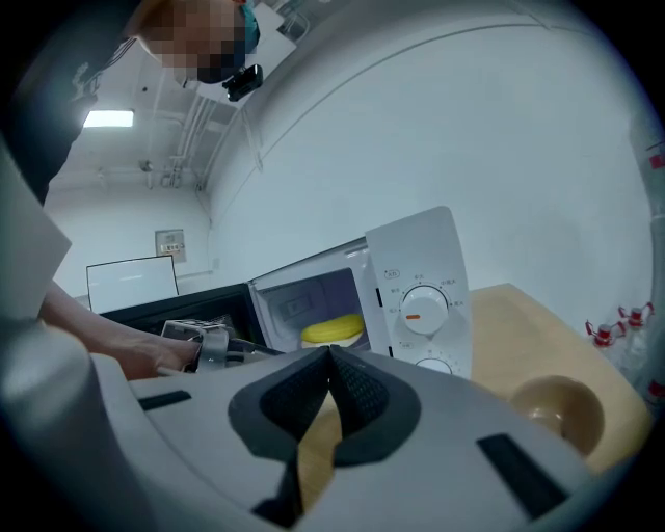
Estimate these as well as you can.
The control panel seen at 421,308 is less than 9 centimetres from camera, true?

No.

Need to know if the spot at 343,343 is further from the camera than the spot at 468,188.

No.

